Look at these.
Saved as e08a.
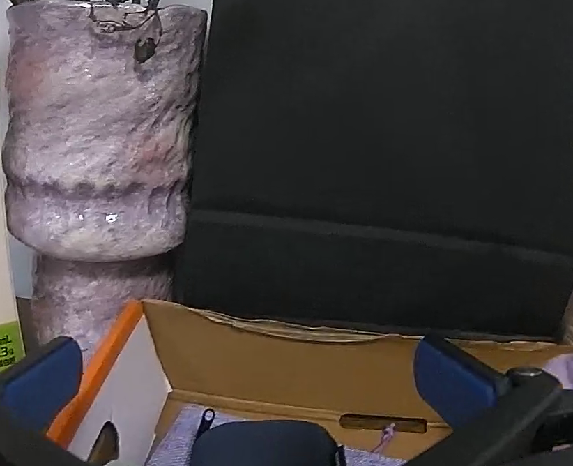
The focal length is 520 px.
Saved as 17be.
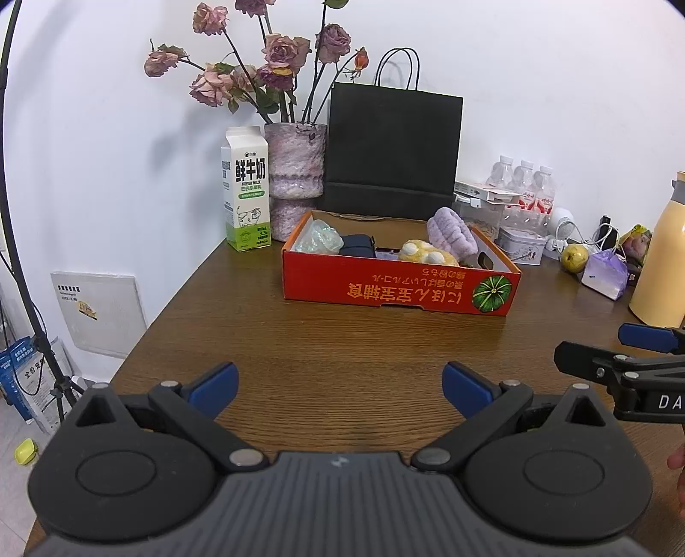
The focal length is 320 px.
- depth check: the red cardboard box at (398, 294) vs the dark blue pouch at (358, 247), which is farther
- The dark blue pouch
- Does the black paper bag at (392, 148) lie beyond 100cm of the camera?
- No
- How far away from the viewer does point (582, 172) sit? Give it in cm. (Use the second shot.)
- 65.3cm
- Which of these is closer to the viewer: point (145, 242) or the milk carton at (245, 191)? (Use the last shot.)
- The milk carton at (245, 191)
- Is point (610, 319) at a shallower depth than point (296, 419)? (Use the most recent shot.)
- No
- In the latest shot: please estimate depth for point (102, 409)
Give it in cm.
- 7.3cm
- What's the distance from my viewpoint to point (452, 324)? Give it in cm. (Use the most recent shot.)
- 40.1cm
